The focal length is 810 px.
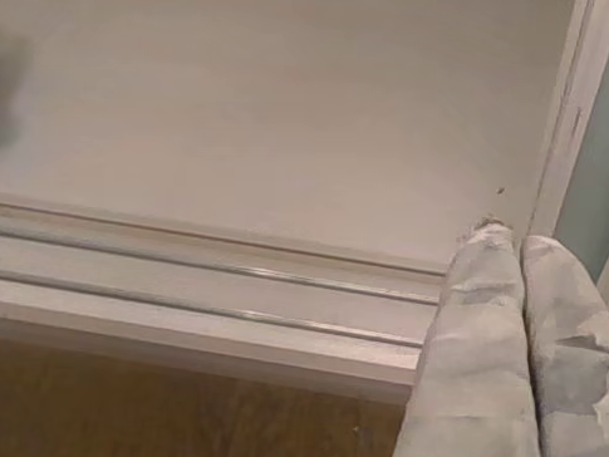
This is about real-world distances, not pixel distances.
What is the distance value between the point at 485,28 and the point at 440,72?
0.074 metres

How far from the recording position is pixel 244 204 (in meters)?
0.743

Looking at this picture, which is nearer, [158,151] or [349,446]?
[349,446]

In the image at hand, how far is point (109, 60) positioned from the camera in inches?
32.95

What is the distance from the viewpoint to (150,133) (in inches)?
31.10

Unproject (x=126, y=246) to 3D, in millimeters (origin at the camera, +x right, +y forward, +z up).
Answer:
(-151, 740, -18)

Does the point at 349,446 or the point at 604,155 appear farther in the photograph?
the point at 349,446

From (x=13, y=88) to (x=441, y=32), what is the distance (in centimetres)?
41.2

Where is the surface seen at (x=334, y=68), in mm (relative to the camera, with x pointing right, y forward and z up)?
(32, 808, 154)

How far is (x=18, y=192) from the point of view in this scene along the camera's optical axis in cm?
77.2

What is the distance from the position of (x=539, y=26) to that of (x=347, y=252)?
318 mm

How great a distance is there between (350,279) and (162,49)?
0.309 metres

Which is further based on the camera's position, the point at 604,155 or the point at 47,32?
the point at 47,32

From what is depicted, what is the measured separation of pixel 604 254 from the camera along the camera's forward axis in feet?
1.637

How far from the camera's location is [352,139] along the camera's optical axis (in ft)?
2.507

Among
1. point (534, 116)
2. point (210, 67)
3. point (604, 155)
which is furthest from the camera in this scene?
point (210, 67)

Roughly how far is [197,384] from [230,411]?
0.130ft

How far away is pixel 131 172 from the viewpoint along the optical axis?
2.527 feet

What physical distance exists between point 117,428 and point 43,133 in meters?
0.279

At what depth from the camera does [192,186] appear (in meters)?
0.757

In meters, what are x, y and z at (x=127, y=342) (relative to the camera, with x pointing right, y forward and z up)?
(-0.154, 0.752, -0.103)

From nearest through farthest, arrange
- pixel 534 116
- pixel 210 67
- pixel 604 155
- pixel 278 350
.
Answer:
pixel 604 155 < pixel 278 350 < pixel 534 116 < pixel 210 67

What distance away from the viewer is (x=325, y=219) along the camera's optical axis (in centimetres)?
72.6
